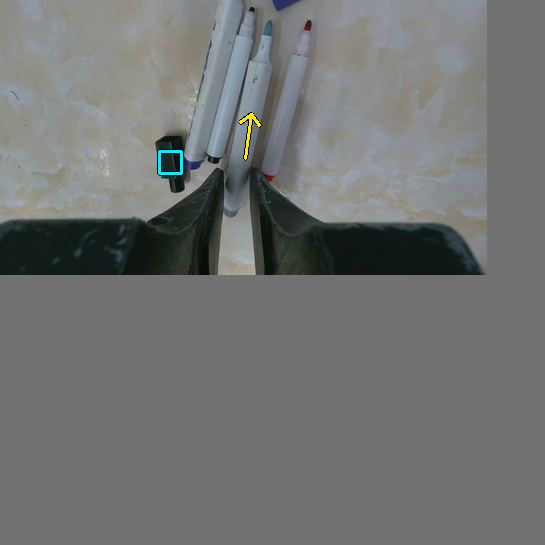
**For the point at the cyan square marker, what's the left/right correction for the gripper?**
3.9 centimetres left.

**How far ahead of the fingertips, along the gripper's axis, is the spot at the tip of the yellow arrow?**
~1.6 centimetres.

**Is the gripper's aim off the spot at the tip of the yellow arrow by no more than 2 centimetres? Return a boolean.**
False

